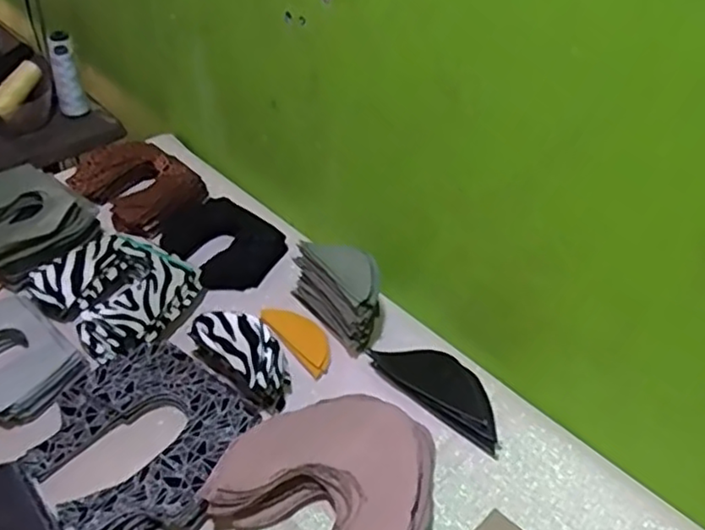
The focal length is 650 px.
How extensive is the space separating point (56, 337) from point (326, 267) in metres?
0.299

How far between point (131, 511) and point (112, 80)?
0.822m

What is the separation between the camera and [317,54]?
722 mm

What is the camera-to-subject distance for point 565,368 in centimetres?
63.1

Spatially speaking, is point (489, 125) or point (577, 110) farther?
point (489, 125)

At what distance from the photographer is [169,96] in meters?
1.039

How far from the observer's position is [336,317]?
74.3 centimetres

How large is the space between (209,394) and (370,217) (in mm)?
273

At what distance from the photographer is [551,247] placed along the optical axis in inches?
23.42

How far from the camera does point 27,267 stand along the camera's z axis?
771 mm

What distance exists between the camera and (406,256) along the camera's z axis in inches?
29.66

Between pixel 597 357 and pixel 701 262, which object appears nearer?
pixel 701 262

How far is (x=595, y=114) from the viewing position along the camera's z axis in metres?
0.513

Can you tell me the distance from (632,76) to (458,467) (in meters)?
0.392

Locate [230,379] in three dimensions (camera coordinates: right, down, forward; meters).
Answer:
(-0.130, 0.122, 0.695)

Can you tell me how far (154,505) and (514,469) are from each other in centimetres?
34.2

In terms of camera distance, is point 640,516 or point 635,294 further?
point 640,516

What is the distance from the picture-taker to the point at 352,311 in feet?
2.342

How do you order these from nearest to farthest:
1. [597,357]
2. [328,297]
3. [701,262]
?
[701,262]
[597,357]
[328,297]

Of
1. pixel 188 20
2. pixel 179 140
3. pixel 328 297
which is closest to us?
pixel 328 297

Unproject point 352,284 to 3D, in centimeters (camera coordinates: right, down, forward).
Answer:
(0.0, 2.1, 70.8)

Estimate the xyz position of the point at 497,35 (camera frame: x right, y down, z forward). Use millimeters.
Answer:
(123, -194, 551)

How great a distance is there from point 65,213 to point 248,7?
337mm
